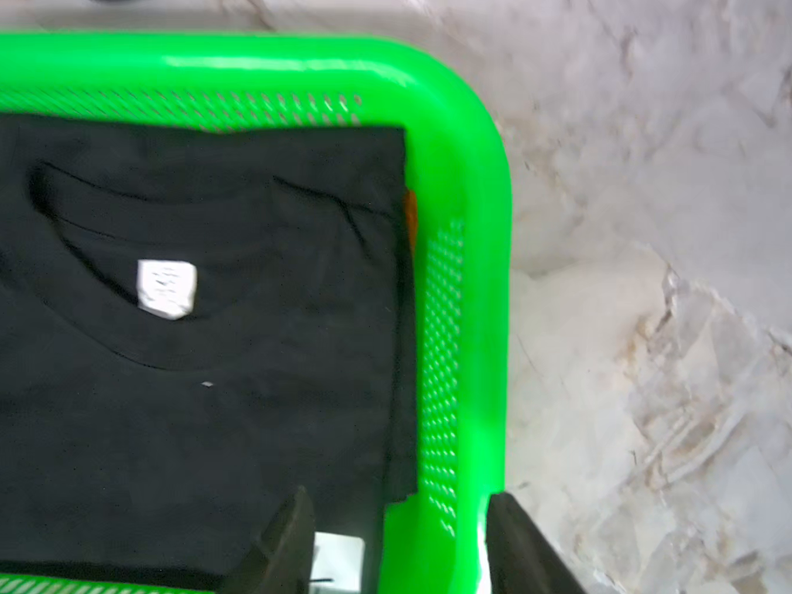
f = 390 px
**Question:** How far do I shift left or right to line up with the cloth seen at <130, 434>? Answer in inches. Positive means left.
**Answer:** 6.2

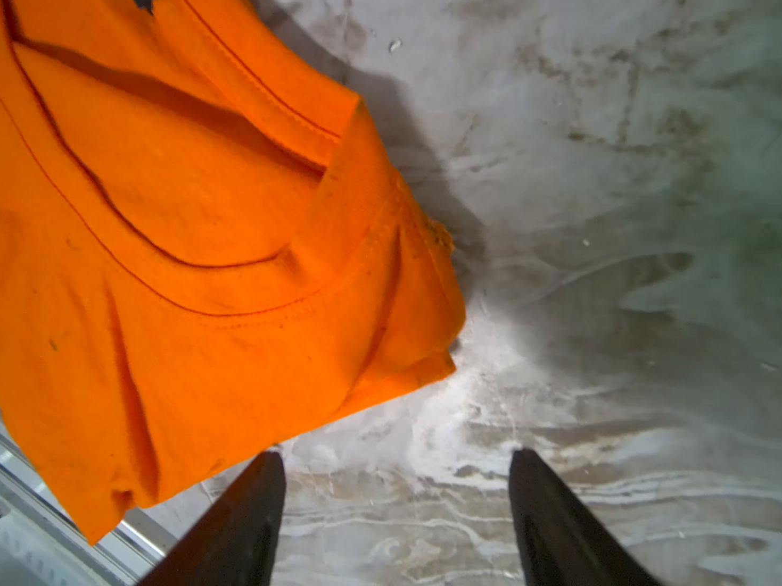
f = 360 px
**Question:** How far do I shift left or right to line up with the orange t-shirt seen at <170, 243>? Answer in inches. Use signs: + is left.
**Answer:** 3.1

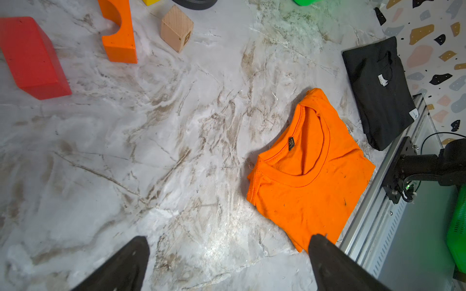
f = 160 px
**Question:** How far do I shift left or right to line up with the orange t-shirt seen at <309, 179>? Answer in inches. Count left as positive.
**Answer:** -5.6

